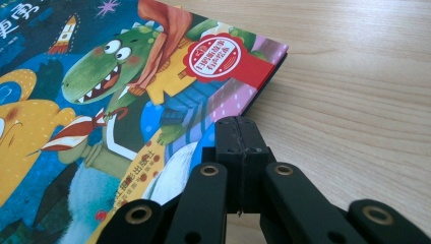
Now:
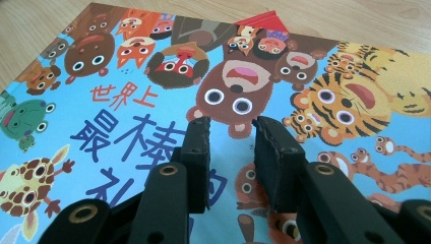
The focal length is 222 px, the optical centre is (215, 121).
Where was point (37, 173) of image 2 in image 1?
out of view
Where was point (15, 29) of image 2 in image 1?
out of view
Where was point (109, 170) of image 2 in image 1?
out of view
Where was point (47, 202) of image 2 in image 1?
out of view
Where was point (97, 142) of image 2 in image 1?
out of view
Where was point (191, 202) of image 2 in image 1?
on the gripper
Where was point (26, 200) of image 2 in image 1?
out of view
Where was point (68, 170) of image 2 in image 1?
out of view
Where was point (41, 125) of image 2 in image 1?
out of view
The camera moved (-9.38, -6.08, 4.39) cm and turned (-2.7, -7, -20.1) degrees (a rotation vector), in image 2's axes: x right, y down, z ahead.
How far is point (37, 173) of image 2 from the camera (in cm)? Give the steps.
In image 1: out of view, so can't triangulate
Depth ≈ 12.7 cm
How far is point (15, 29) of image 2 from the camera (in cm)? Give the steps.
In image 1: out of view, so can't triangulate
Depth ≈ 24.4 cm
